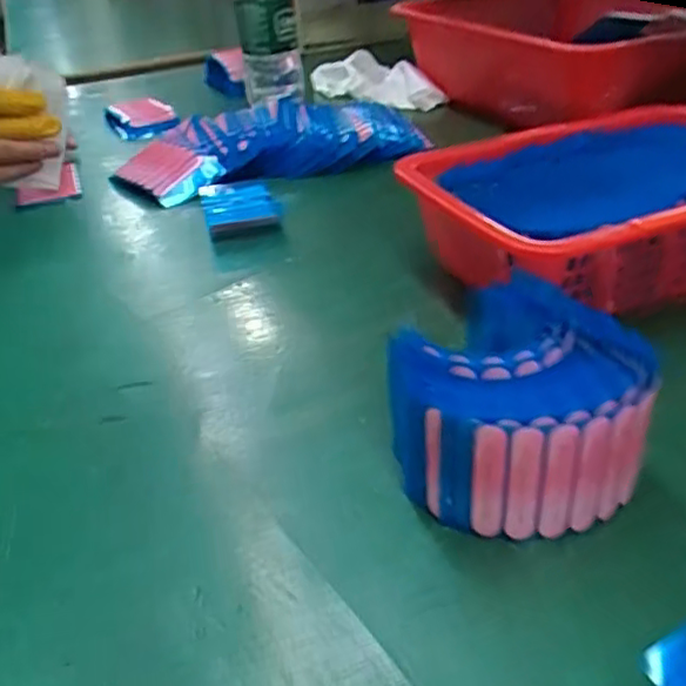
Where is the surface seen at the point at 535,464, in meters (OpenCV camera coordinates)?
(0.065, 0.041, 0.232)

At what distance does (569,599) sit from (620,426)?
0.200 ft

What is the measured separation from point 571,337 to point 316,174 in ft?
1.33

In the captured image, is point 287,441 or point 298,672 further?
point 287,441

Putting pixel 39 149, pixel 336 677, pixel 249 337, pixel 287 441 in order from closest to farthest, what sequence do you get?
1. pixel 336 677
2. pixel 287 441
3. pixel 249 337
4. pixel 39 149

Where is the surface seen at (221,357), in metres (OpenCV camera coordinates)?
(-0.065, 0.008, 0.368)

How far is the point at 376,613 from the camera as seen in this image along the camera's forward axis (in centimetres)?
23.3

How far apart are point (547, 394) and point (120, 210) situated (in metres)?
0.43

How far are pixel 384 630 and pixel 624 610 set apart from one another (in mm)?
80

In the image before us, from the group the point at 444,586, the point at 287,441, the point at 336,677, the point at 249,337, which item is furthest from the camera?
the point at 249,337

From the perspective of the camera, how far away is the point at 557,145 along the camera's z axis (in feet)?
1.49

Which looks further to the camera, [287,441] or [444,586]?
[287,441]

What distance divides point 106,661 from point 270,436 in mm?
117

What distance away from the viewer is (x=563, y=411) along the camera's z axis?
231 mm

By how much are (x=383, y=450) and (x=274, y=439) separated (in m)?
0.05

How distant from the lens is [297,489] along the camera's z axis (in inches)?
11.20

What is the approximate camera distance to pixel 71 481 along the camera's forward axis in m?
0.30

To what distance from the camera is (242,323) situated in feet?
1.30

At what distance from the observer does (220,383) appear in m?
0.35

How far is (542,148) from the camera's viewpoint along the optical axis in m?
0.45

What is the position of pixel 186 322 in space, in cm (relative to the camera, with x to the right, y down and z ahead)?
(-9.2, -1.2, 40.7)

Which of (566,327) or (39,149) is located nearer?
(566,327)

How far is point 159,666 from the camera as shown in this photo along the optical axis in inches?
8.73
